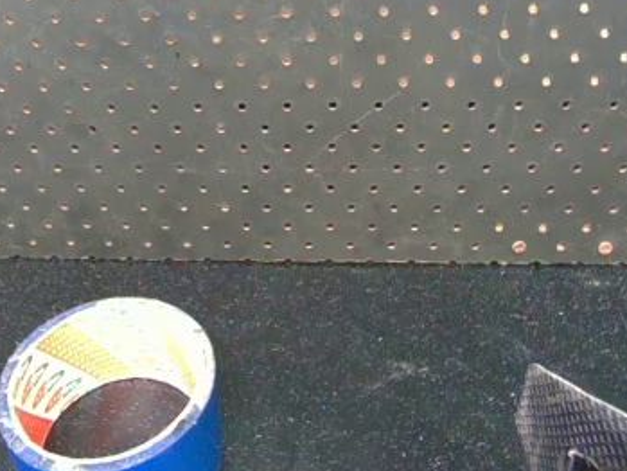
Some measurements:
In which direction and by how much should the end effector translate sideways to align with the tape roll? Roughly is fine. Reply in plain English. Roughly 8 cm left.
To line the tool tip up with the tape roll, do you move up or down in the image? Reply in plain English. Down.
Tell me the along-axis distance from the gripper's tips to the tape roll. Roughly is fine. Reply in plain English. It's 14 cm.
